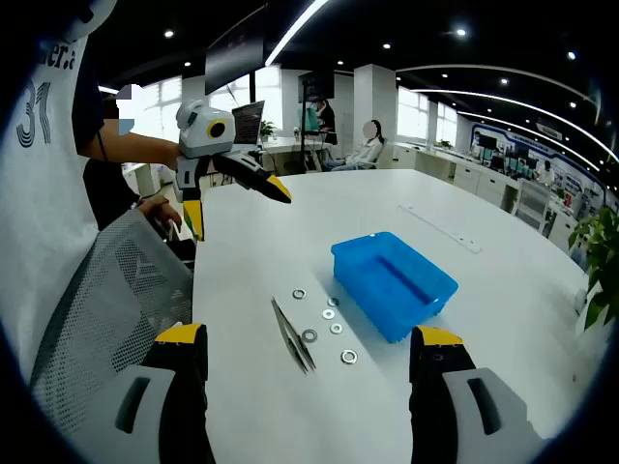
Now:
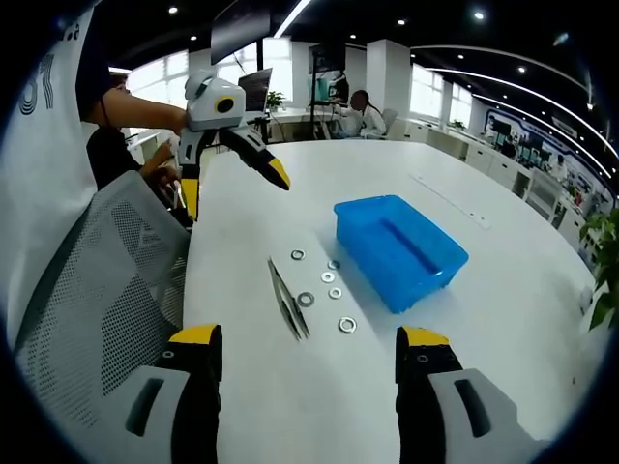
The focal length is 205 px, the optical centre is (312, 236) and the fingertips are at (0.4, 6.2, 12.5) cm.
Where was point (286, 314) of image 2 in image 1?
[293, 350]
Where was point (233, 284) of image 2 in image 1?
[239, 321]
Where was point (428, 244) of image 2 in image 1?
[421, 276]
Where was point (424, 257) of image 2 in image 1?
[417, 289]
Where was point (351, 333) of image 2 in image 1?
[353, 363]
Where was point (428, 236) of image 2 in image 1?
[420, 269]
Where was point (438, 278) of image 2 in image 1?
[431, 308]
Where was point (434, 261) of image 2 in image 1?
[427, 292]
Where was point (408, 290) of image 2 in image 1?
[403, 321]
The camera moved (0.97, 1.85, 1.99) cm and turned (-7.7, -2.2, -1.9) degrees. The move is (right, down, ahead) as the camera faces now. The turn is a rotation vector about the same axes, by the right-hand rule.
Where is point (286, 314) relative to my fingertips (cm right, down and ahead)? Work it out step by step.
Same point in image 1: (293, 350)
Lens distortion: too large to triangulate
Depth ~ 21.0 cm
Right of the camera ~ -2.8 cm
Down from the camera ~ 8.5 cm
From the fingertips = (right, down, depth) - fingertips = (-2.8, 8.5, 21.0) - (0.4, 6.2, 12.5) = (-3.2, 2.3, 8.5) cm
Between the fingers? no
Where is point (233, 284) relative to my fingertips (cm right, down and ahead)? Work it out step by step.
Same point in image 1: (239, 321)
Lens distortion: too large to triangulate
Depth ~ 23.8 cm
Right of the camera ~ -9.9 cm
Down from the camera ~ 6.1 cm
From the fingertips = (right, down, depth) - fingertips = (-9.9, 6.1, 23.8) - (0.4, 6.2, 12.5) = (-10.3, -0.1, 11.3) cm
Between the fingers? no
